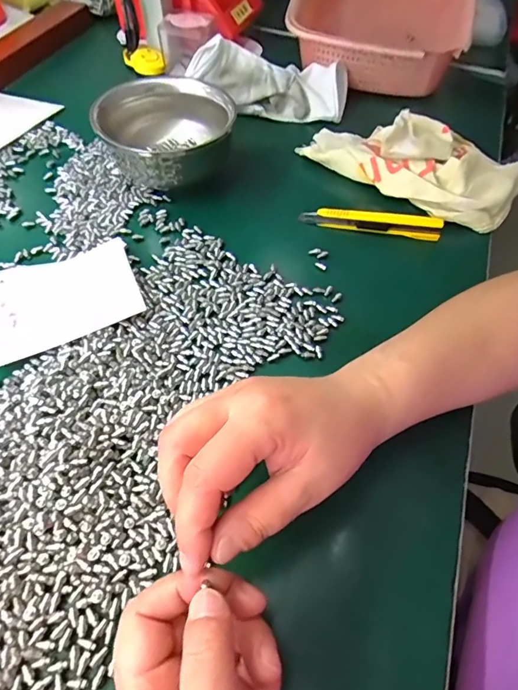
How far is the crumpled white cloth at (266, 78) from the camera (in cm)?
51.2
